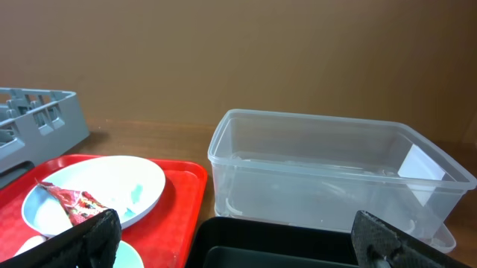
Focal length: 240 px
camera to the small pale scrap at x=136, y=195 distance pls

14.5 inches

Does the small pale scrap at x=136, y=195 sit on the left-hand side of the gripper in this picture? True or false?

True

